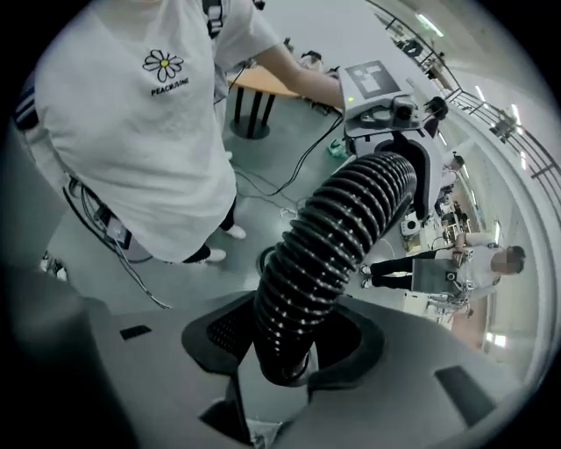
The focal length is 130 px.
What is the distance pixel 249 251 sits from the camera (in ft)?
4.050

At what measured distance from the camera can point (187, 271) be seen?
1034 mm

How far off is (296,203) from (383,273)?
55.00 inches

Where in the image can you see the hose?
(330, 246)

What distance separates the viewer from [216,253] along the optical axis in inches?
40.90

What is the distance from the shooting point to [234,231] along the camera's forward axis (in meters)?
1.115

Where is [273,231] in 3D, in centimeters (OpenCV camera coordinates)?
(-10.5, 5.0, 133.2)

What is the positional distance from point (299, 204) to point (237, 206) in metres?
0.681

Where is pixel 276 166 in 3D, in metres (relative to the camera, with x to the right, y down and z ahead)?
(-0.097, -0.767, 1.579)

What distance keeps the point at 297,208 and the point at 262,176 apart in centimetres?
54.6

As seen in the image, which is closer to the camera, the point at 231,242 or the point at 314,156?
the point at 231,242

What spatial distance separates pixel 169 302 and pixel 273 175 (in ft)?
5.659

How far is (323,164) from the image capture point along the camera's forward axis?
1.906 metres

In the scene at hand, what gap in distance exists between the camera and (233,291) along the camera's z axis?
1126 mm

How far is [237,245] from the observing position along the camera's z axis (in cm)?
121.3

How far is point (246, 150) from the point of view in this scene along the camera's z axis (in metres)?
1.503

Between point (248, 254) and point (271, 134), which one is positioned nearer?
point (248, 254)
